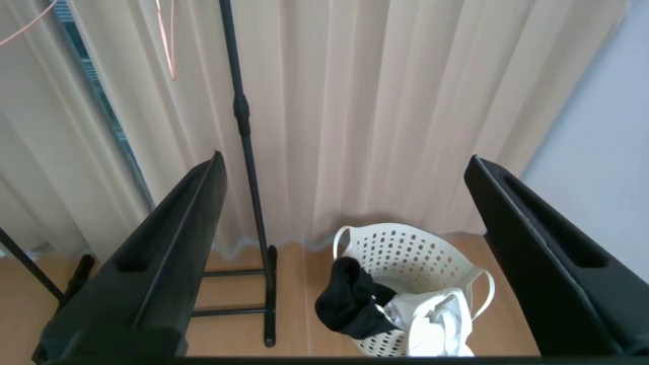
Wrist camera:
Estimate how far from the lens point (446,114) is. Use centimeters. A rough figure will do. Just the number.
104
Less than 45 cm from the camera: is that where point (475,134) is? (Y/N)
N
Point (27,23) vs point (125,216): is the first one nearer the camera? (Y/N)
Y
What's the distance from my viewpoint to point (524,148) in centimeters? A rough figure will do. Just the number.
116
